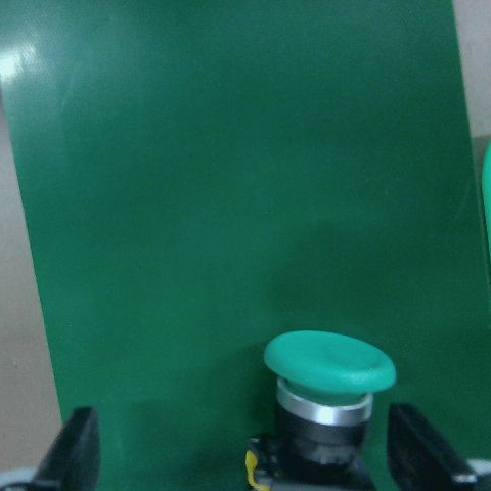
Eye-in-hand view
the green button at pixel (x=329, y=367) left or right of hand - right
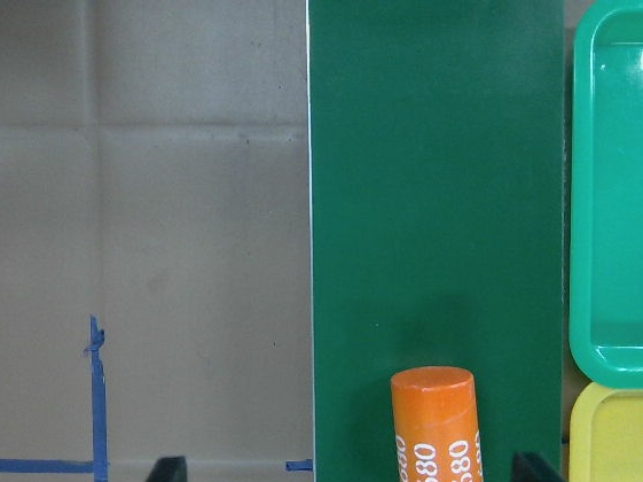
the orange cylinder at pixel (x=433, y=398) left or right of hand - right
